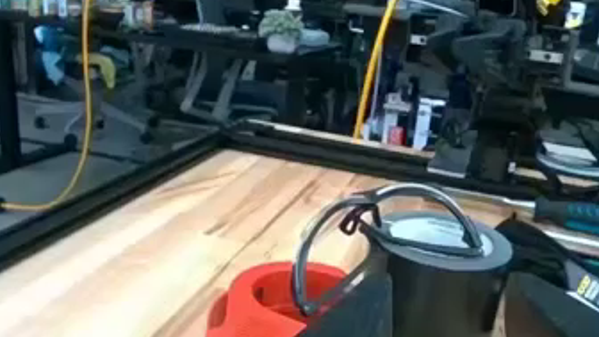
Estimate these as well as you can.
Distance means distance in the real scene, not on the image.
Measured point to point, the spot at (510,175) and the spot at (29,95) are 3.739 metres apart.
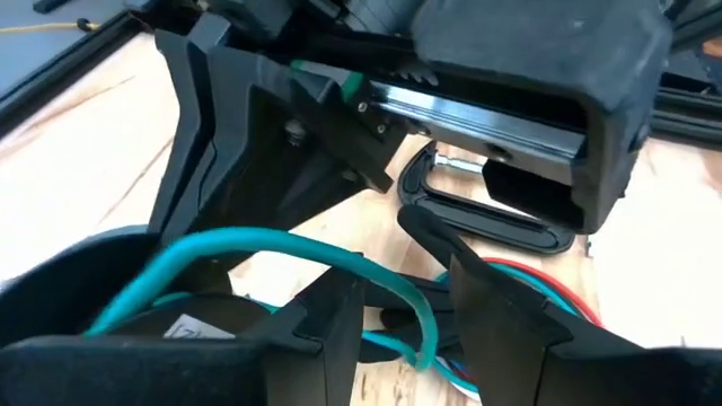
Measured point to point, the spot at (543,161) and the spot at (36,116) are 0.467 metres apart.
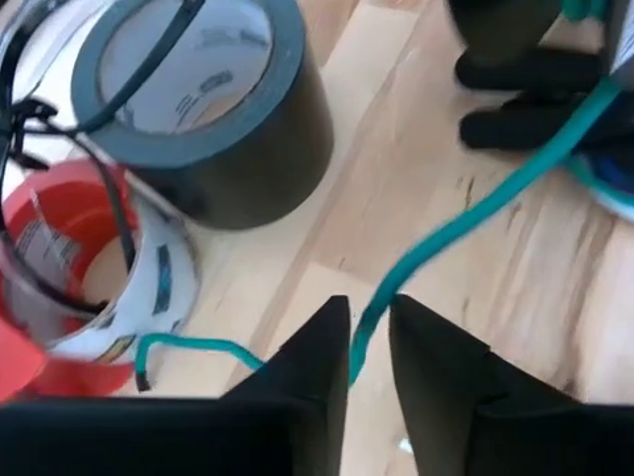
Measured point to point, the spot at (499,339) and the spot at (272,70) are 0.149 metres apart.
